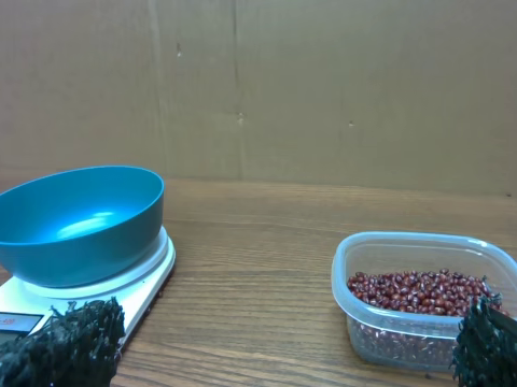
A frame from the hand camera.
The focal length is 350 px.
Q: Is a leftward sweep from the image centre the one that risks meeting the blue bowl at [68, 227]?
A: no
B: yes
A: B
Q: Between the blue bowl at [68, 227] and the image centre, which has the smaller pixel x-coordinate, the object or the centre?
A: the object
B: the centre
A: A
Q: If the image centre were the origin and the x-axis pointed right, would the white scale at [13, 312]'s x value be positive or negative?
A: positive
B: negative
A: B
